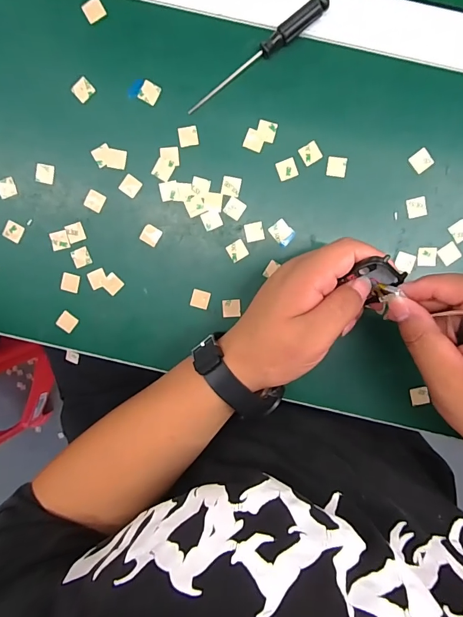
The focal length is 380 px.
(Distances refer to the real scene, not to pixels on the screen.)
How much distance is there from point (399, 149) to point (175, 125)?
18.6 centimetres

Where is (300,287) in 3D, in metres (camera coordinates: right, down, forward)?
(0.047, -0.014, 0.259)

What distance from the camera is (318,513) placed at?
0.242 m

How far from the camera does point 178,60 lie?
0.314m

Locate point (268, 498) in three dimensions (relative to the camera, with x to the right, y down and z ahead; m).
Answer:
(0.024, 0.122, 0.245)

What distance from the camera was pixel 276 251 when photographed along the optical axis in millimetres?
332

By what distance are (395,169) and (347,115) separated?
0.059m

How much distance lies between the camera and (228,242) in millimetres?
331

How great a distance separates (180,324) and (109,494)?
0.484 feet

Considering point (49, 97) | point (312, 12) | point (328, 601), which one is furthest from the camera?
point (49, 97)

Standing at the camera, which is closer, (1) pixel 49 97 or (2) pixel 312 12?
(2) pixel 312 12

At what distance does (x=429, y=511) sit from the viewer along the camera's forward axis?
27.9cm

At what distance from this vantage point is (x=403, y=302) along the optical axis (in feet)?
0.826

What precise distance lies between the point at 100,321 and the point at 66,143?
15.5 cm

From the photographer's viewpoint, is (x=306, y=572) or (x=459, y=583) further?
(x=459, y=583)

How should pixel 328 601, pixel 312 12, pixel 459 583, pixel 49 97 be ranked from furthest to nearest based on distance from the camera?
pixel 49 97, pixel 312 12, pixel 459 583, pixel 328 601

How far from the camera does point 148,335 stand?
1.131ft

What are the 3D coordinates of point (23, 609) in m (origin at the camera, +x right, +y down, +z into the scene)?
(-0.109, 0.158, 0.201)

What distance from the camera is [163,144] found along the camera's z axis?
0.322 meters

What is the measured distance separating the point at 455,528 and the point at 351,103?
1.074 feet

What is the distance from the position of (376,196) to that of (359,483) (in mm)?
231

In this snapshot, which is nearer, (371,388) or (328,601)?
(328,601)

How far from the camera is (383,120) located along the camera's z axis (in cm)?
31.1
